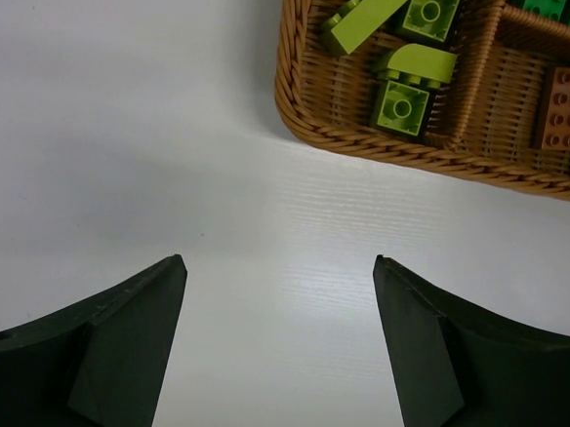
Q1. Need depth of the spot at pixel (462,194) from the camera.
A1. 32.4 centimetres

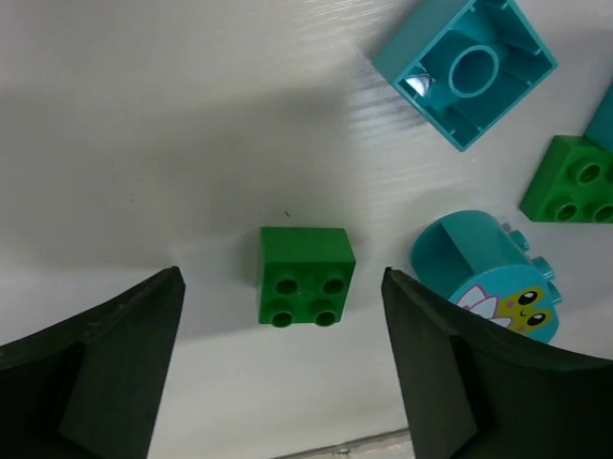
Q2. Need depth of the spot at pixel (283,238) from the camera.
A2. 14.7 centimetres

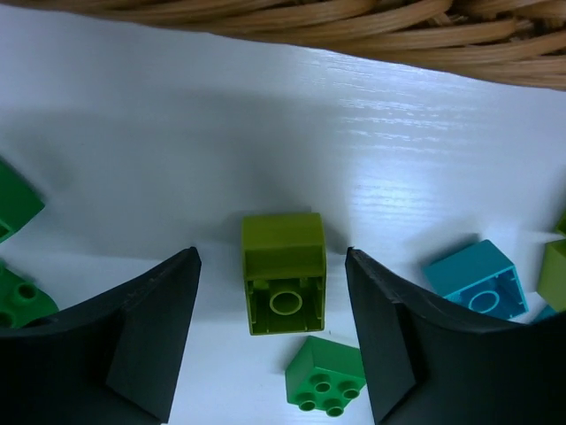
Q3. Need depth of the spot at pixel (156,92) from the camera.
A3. 11.7 centimetres

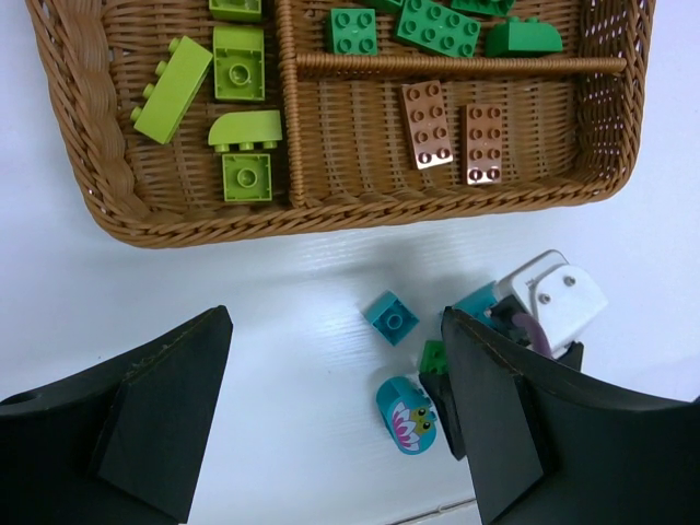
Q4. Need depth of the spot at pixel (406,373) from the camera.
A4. 39.4 centimetres

